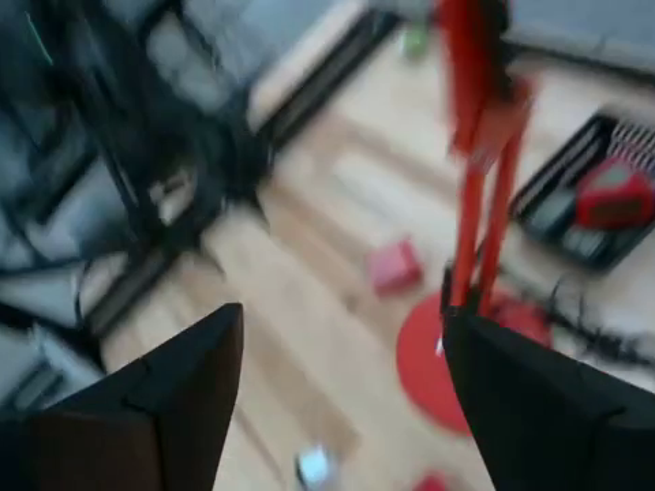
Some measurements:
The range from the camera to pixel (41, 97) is 0.296 metres.
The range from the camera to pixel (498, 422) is 0.083 metres.
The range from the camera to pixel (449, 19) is 0.174 metres.
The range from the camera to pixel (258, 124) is 0.767 metres.
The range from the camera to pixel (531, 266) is 0.471 metres.
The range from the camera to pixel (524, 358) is 0.078 metres.
